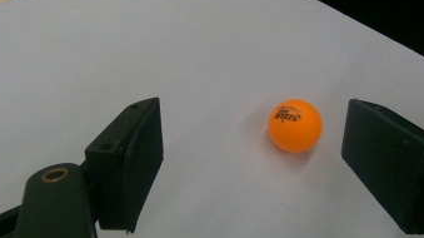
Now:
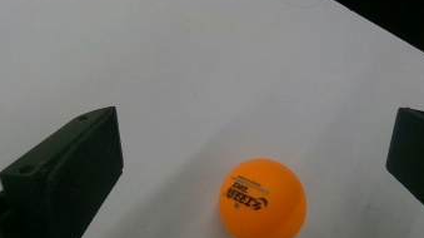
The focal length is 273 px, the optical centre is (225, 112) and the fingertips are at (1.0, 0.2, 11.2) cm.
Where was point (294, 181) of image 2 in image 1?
[314, 109]
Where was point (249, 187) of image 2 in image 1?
[289, 110]
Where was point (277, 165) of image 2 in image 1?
[304, 101]
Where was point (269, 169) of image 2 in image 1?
[300, 102]
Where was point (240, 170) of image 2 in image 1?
[282, 104]
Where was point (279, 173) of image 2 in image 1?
[306, 105]
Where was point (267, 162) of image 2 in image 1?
[298, 100]
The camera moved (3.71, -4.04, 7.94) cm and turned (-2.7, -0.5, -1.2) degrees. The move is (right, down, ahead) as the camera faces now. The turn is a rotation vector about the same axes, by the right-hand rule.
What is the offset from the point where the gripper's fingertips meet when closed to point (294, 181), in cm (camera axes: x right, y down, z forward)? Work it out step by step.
Match in image 1: (314, 109)
Lens distortion: small
Corrected for the turn = (314, 109) rotated by (2.7, 0.5, 1.2) degrees = (317, 98)
Parallax in y = 98 - 181 = -83 px
Pixels from centre = 98 - 112 = -14 px
Depth = (focal length · move down - pixels from centre · move ahead) / parallax = (273 · (-4.04) - (-14) · 7.94) / (-83) = (-1102.92 - (-111.16)) / (-83) = -991.76 / (-83) = 11.9 cm
Right of the camera = (x - centre x) · depth / focal length = (294 - 225) · 11.9 / 273 = 3.0 cm
Down from the camera = (y - centre y) · depth / focal length = (181 - 112) · 11.9 / 273 = 3.0 cm
Offset = (right, down, depth) - fingertips = (3.0, 3.0, 11.9) - (1.0, 0.2, 11.2) = (2.0, 2.8, 0.7) cm
Between the fingers? no
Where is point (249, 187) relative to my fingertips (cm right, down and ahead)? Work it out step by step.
Match in image 1: (289, 110)
Lens distortion: small
Corrected for the turn = (289, 110) rotated by (2.7, 0.5, 1.2) degrees = (292, 98)
Parallax in y = 98 - 187 = -89 px
Pixels from centre = 98 - 112 = -14 px
Depth = (focal length · move down - pixels from centre · move ahead) / parallax = (273 · (-4.04) - (-14) · 7.94) / (-89) = (-1102.92 - (-111.16)) / (-89) = -991.76 / (-89) = 11.1 cm
Right of the camera = (x - centre x) · depth / focal length = (249 - 225) · 11.1 / 273 = 1.0 cm
Down from the camera = (y - centre y) · depth / focal length = (187 - 112) · 11.1 / 273 = 3.0 cm
Offset = (right, down, depth) - fingertips = (1.0, 3.0, 11.1) - (1.0, 0.2, 11.2) = (0.0, 2.8, -0.1) cm
Between the fingers? no
